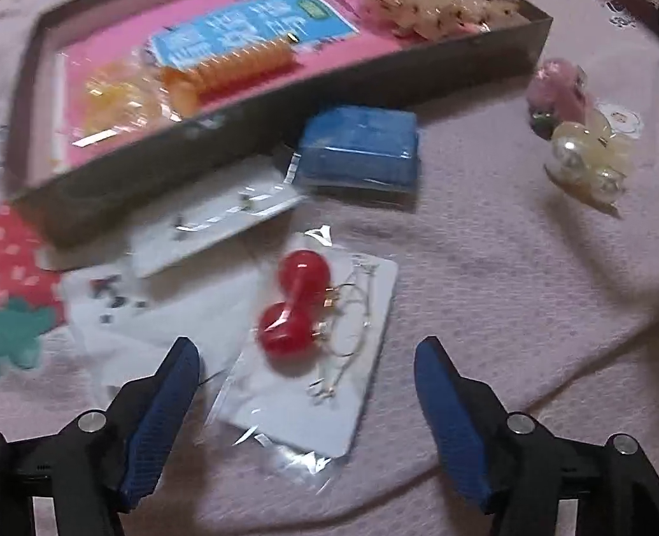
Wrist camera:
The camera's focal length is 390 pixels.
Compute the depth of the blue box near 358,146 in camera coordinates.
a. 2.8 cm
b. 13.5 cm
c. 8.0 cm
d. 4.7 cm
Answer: b. 13.5 cm
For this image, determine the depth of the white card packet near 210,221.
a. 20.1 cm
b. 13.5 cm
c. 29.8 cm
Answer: b. 13.5 cm
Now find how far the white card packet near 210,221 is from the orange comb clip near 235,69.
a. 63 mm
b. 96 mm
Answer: b. 96 mm
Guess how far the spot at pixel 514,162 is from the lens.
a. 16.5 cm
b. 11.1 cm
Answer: a. 16.5 cm
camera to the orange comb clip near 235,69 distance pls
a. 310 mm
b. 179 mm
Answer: b. 179 mm
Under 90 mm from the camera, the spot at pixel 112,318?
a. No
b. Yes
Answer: a. No
